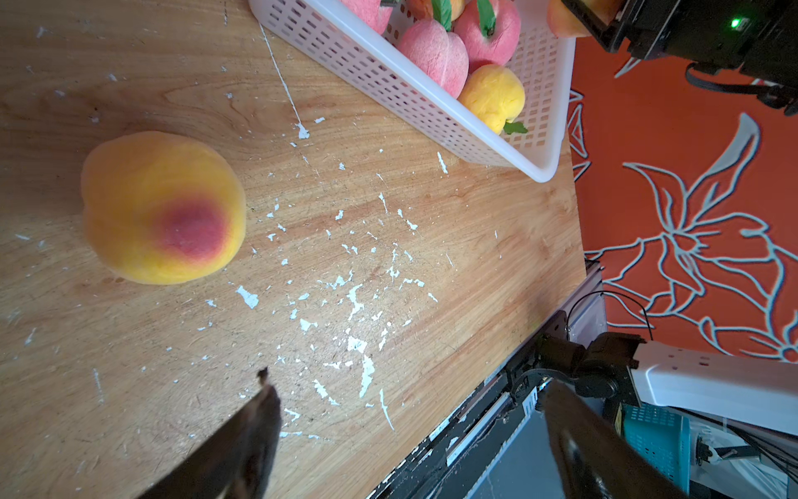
- How far must the fingertips go to be at the basket seen at (544, 58)? Give it in inches. Just the number.
= 15.9
- Tell me the gap between the fingertips and the peach seen at (164, 205). Give it in inches. Just the number.
= 5.5
